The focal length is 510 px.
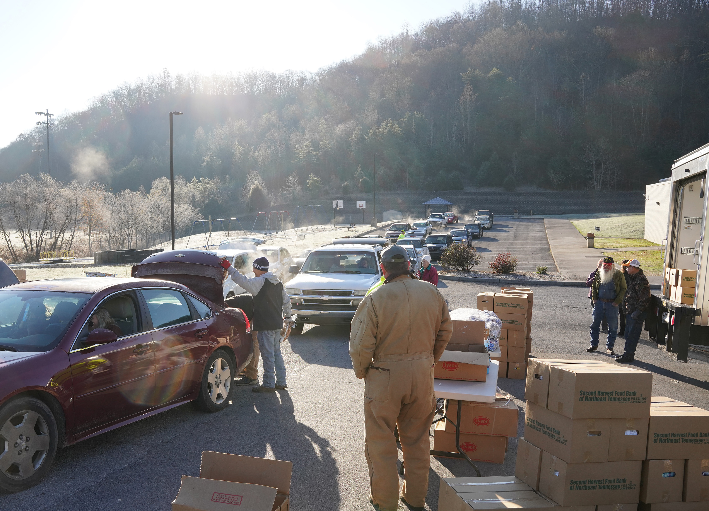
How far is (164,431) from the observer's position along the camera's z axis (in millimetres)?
5270

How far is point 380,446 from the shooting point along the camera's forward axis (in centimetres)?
356

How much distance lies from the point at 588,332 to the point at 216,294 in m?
8.12

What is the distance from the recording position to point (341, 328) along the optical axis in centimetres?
1137

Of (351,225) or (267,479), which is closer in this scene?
(267,479)

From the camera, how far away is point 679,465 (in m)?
3.27

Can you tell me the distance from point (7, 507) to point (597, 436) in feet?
13.4

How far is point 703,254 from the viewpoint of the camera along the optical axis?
20.9 ft

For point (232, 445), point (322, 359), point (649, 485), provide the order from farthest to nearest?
point (322, 359)
point (232, 445)
point (649, 485)

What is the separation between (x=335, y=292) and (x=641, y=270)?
5439mm

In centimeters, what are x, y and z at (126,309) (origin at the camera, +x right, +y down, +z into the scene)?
(-227, 54, 503)

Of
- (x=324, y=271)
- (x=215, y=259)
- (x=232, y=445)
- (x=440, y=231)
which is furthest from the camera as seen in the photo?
(x=440, y=231)

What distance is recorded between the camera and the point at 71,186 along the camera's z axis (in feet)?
159

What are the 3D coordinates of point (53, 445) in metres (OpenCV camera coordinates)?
(-2.40, 1.52, 4.04)

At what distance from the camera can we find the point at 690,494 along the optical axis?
10.7 feet

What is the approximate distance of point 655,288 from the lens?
1677 centimetres

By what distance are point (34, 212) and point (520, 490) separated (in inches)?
1734

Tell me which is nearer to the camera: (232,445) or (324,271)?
(232,445)

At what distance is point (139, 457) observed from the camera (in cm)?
460

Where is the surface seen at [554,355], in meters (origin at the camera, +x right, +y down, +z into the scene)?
(3.50, 1.75, 8.85)

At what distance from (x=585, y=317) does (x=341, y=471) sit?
1004 centimetres

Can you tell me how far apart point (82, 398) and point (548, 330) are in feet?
30.8

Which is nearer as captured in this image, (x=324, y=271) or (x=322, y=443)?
(x=322, y=443)
